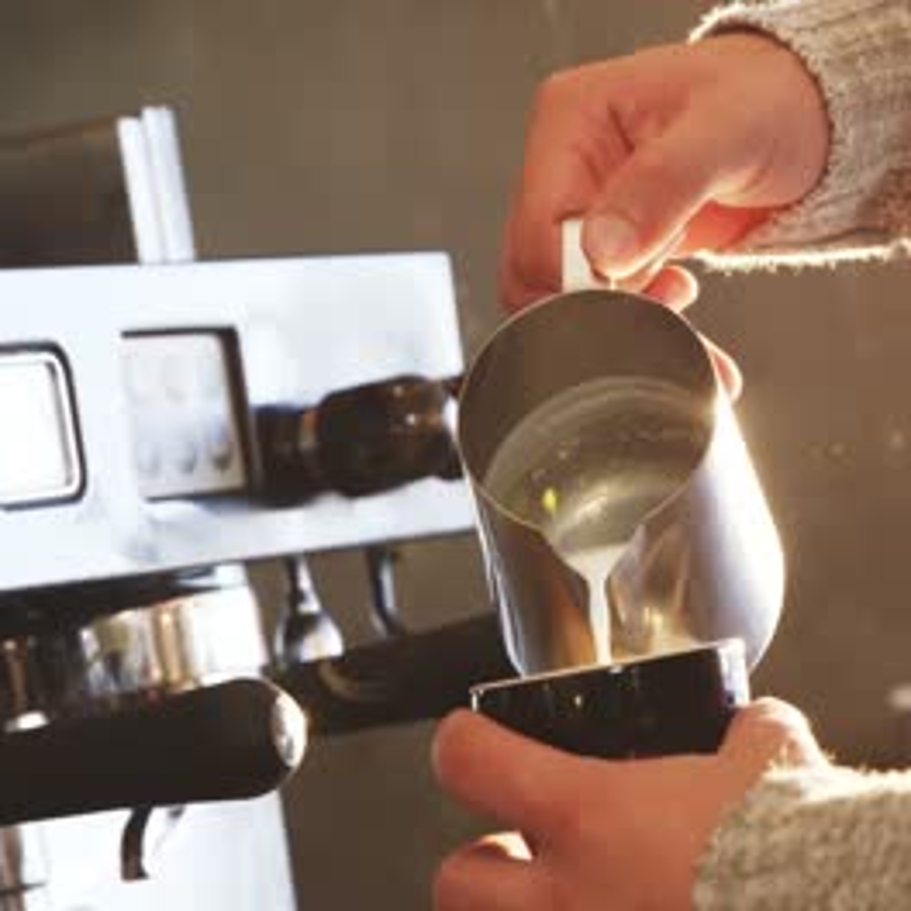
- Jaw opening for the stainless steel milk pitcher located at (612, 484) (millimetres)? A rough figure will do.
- 91 millimetres
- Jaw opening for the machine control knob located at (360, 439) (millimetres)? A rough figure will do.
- 40 millimetres
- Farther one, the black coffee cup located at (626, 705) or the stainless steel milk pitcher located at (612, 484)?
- The stainless steel milk pitcher
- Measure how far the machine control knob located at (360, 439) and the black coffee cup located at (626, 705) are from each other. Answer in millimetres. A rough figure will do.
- 314 millimetres
